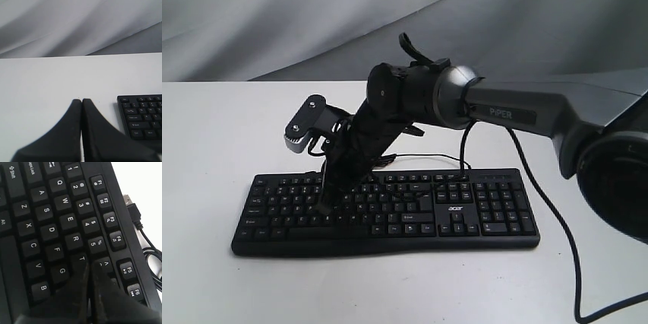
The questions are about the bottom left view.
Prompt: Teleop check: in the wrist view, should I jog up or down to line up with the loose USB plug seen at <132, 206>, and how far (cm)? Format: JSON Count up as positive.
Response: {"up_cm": 4.2}

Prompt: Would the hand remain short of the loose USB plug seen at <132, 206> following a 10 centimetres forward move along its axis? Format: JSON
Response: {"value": false}

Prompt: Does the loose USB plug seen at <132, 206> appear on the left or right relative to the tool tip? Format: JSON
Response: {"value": "right"}

